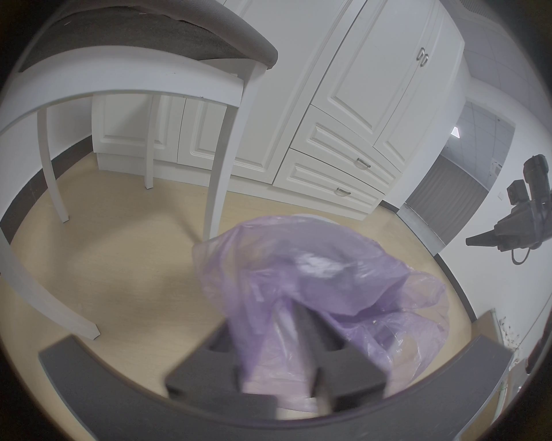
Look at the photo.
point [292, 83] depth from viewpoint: 384 millimeters
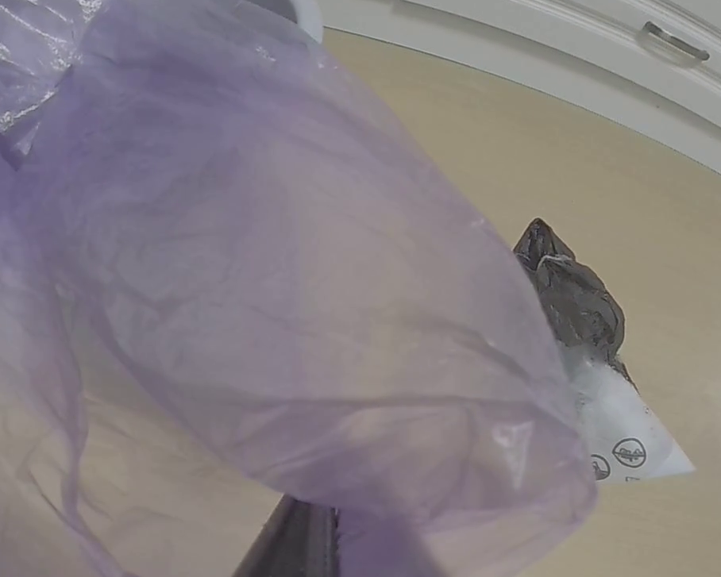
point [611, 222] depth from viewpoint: 466 millimeters
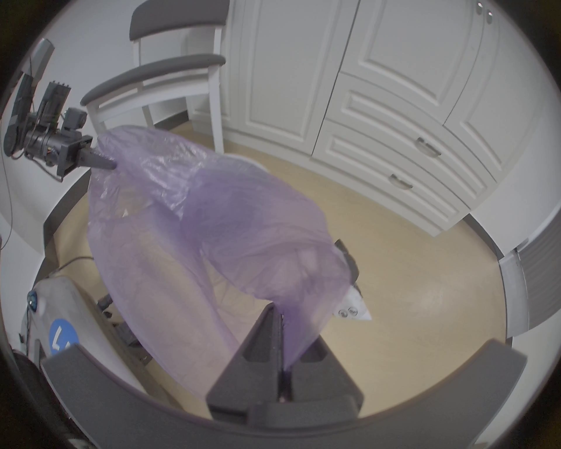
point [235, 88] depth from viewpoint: 515 millimeters
